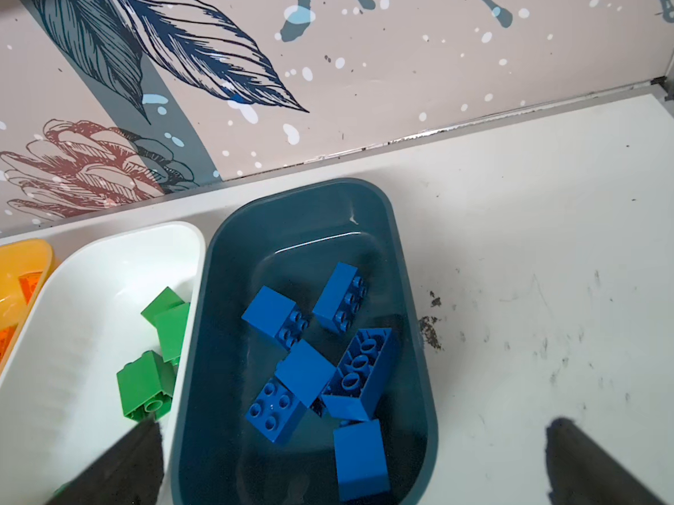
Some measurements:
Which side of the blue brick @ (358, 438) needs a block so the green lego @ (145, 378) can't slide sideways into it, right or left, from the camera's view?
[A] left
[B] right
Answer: A
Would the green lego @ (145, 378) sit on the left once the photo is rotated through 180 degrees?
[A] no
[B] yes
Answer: A
